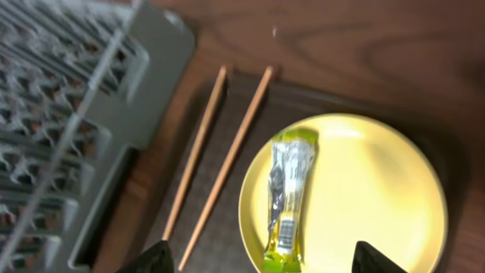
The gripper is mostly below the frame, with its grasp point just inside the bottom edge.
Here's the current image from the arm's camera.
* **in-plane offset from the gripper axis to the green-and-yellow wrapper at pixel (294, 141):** Right 0.03 metres / down 0.03 metres
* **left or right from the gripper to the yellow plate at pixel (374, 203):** Right
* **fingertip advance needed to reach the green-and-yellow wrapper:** 0.20 metres
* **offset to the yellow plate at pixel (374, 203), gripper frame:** Right 0.11 metres / down 0.08 metres / forward 0.17 metres
